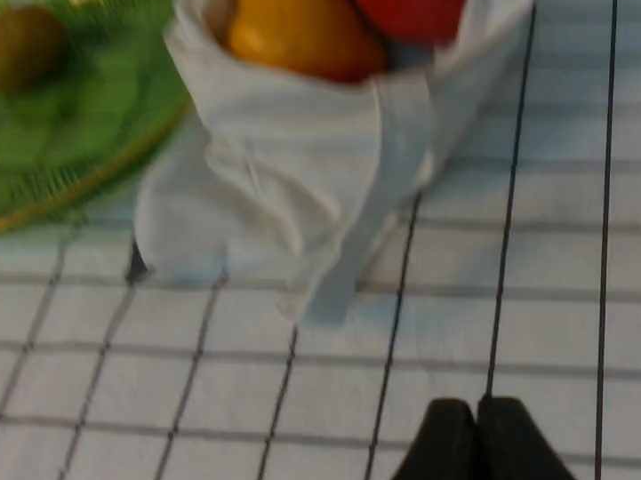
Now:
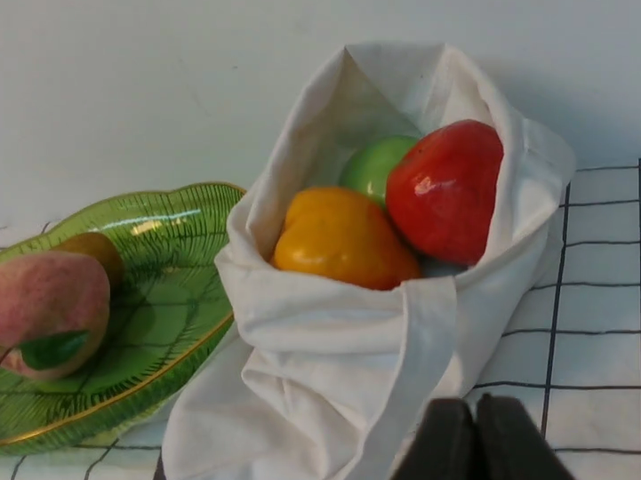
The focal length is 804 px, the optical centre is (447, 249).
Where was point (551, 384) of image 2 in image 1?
[517, 162]
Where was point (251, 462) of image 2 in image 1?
[225, 242]
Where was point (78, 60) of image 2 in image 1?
out of view
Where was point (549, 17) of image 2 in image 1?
out of view
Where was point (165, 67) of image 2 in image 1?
out of view
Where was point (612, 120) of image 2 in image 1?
out of view
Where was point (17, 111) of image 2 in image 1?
out of view
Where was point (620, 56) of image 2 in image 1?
out of view
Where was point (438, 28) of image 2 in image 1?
out of view
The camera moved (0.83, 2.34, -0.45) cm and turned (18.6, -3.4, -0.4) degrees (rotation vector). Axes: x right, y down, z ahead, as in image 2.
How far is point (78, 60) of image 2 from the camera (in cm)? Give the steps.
Match in image 1: out of view, so can't triangulate
Depth by eye ~ 57.7 cm
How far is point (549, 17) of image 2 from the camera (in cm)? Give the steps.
Match in image 1: out of view, so can't triangulate
Depth by eye ~ 51.0 cm
